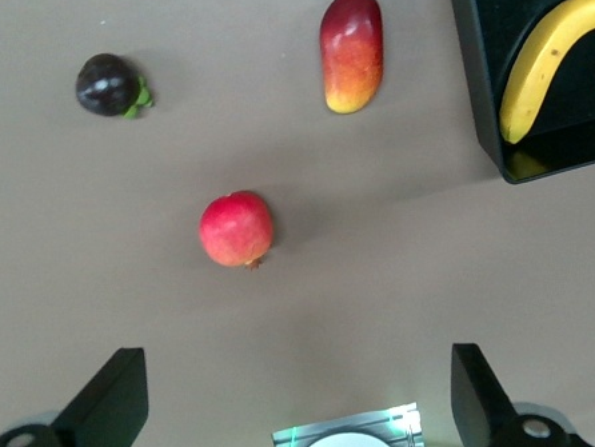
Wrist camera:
sideways move to the box at (472, 50) - right: 0.14 m
wrist cam up-down from the gripper axis to the box at (472, 50) - up: 0.14 m
measured depth of the box at (472, 50) - 0.49 m
